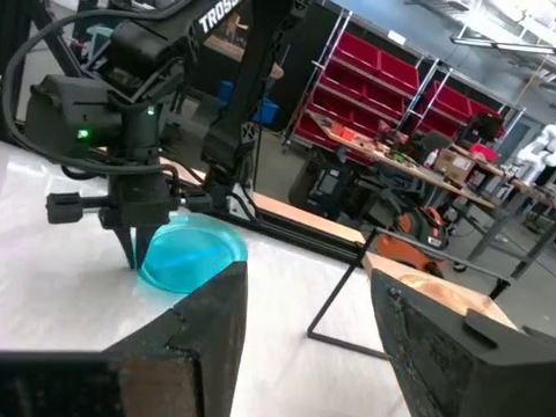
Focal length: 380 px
Q: From the camera's point of view, is the point at [1, 240] more than 0.7 feet away? True or false?
A: True.
Q: From the camera's point of view, is the point at [370, 159] more than 5 feet away? True or false?
A: True.
Q: From the camera's point of view, is the point at [383, 136] more than 8 feet away? True or false?
A: True.
